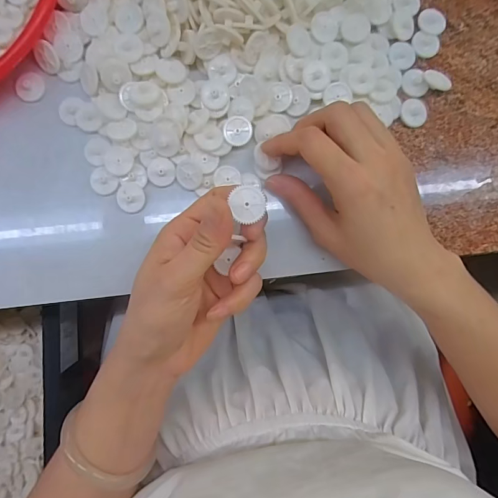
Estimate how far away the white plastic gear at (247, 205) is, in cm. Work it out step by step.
Edge pixels: (248, 184), (248, 225)
Real size ≈ 2.3 cm
Apparent size = 225 − 184 = 41 px
Focal length ≈ 370 px
Distance from the camera = focal length × real size ÷ apparent size = 370 × 2.3 ÷ 41 = 20.8 cm
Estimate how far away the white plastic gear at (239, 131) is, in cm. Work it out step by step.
Edge pixels: (237, 115), (237, 147)
Real size ≈ 2.4 cm
Apparent size = 147 − 115 = 32 px
Distance from the camera = focal length × real size ÷ apparent size = 370 × 2.4 ÷ 32 = 27.8 cm
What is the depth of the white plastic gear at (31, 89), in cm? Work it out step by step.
Edge pixels: (30, 71), (30, 102)
Real size ≈ 2.3 cm
Apparent size = 102 − 71 = 31 px
Distance from the camera = focal length × real size ÷ apparent size = 370 × 2.3 ÷ 31 = 27.5 cm
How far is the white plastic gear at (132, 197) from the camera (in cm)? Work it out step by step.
Edge pixels: (130, 181), (130, 213)
Real size ≈ 2.4 cm
Apparent size = 213 − 181 = 32 px
Distance from the camera = focal length × real size ÷ apparent size = 370 × 2.4 ÷ 32 = 27.8 cm
